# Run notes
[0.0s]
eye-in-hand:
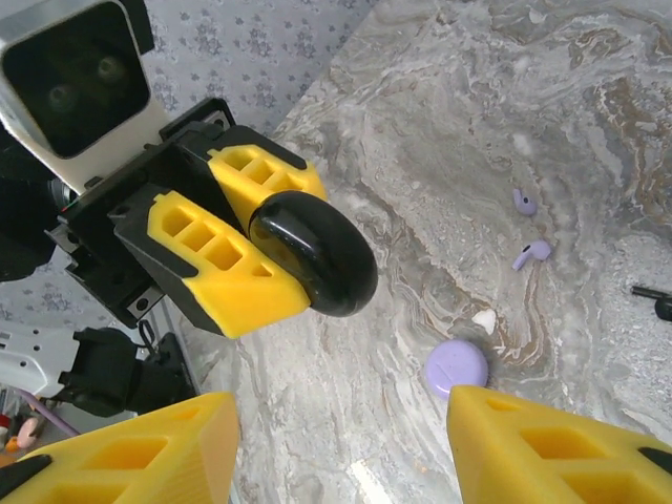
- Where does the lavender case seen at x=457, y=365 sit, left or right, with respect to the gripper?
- For the lavender case seen at x=457, y=365, it's right.
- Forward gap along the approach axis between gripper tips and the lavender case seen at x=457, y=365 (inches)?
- About 7.1 inches along the axis.
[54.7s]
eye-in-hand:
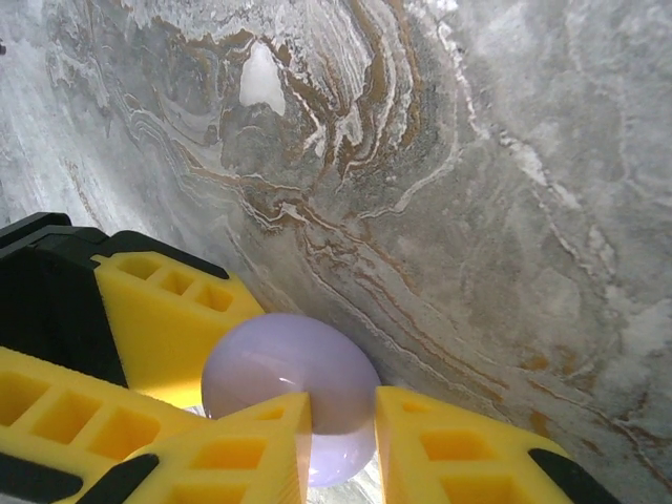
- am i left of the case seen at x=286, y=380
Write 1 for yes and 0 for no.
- 0
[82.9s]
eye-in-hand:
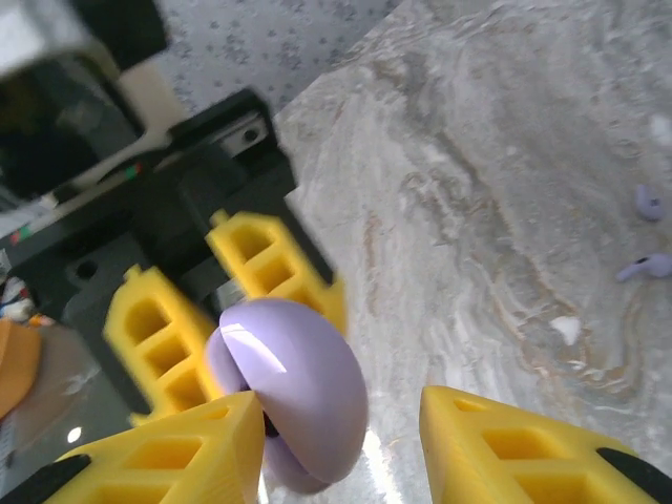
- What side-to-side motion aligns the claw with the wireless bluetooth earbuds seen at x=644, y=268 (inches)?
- Estimate: 8.5 inches to the right.
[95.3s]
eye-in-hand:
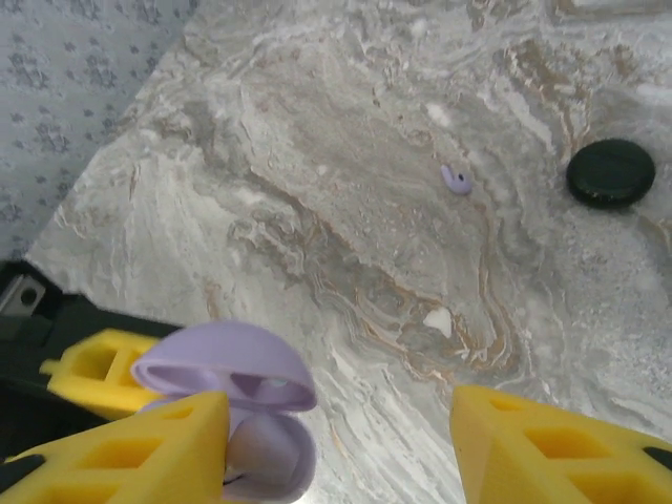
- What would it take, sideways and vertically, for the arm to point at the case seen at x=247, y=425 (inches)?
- About 0.9 inches to the left and 0.4 inches down.
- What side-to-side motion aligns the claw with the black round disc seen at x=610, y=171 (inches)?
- 6.9 inches to the right or so.
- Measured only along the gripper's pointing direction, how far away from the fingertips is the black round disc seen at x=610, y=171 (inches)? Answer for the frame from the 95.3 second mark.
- Roughly 7.4 inches.
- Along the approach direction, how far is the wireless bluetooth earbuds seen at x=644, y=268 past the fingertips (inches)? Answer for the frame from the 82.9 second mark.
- 7.2 inches.
